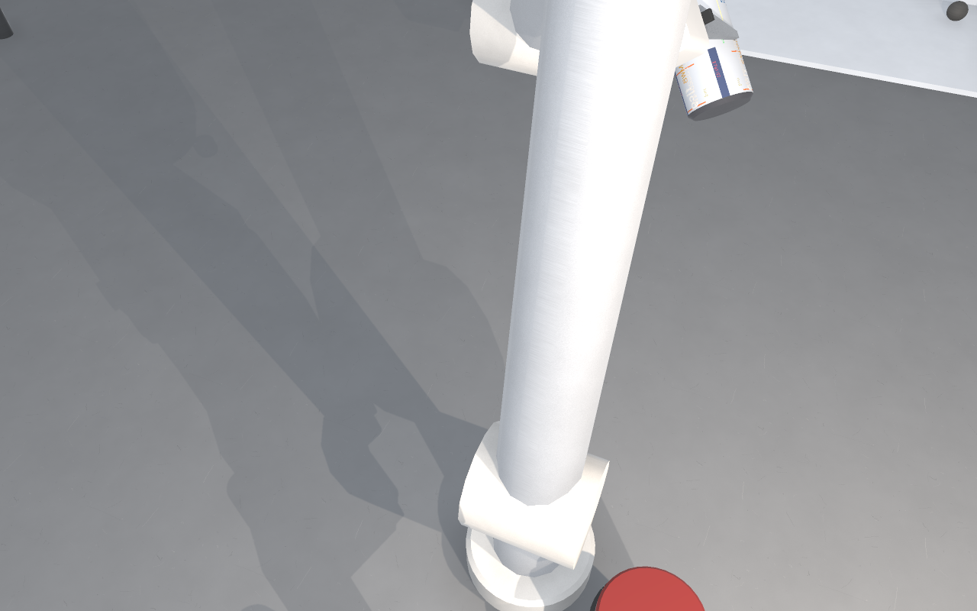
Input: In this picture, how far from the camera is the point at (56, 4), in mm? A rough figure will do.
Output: 1296 millimeters
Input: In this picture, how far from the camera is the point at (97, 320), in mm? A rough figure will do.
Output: 831 millimeters
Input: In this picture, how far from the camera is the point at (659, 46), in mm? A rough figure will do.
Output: 317 millimeters
